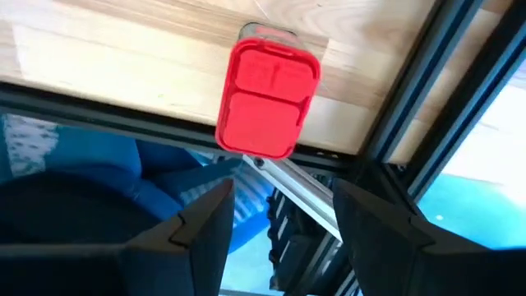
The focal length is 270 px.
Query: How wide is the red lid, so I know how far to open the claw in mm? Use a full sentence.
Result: The breadth of the red lid is about 47 mm.
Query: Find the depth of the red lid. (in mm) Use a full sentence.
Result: The z-distance from the camera to the red lid is 137 mm.
